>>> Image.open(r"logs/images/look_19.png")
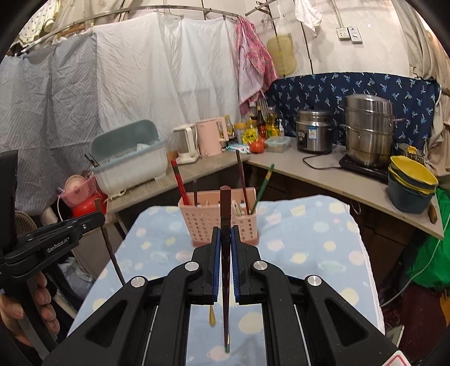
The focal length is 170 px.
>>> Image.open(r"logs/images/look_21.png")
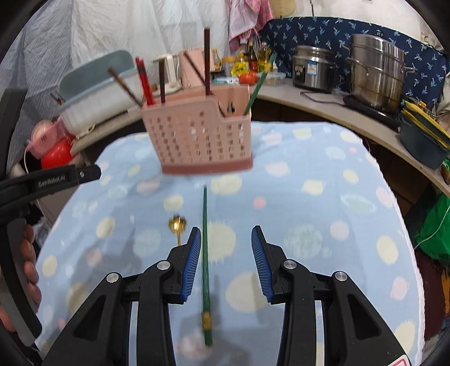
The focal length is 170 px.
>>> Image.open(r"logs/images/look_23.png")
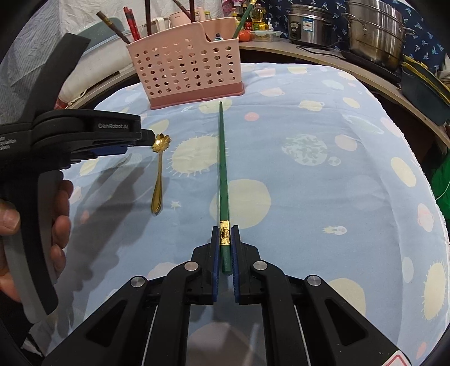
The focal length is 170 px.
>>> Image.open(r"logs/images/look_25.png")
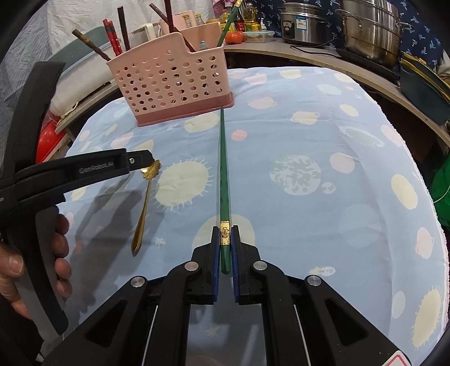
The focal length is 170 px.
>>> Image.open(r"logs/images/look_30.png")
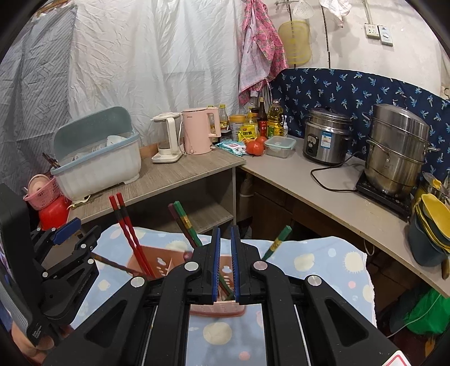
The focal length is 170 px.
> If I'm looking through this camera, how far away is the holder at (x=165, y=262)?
About 0.281 m.
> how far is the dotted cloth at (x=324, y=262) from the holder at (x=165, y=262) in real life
Close to 0.347 m.
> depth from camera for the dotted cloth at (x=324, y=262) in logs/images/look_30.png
Close to 0.342 m.
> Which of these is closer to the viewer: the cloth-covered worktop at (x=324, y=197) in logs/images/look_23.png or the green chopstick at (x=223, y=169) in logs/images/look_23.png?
That would be the cloth-covered worktop.
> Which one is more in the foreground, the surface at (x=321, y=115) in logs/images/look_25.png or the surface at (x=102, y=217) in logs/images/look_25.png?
It's the surface at (x=102, y=217) in logs/images/look_25.png.
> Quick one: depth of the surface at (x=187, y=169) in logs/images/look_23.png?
Looks like 0.182 m.
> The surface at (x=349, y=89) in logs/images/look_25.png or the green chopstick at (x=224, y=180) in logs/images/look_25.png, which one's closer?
The closer one is the green chopstick at (x=224, y=180) in logs/images/look_25.png.
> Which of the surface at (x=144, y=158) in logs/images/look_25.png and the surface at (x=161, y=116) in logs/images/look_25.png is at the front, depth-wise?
Closer: the surface at (x=144, y=158) in logs/images/look_25.png
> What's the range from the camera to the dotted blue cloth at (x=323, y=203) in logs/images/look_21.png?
About 0.240 m from the camera.
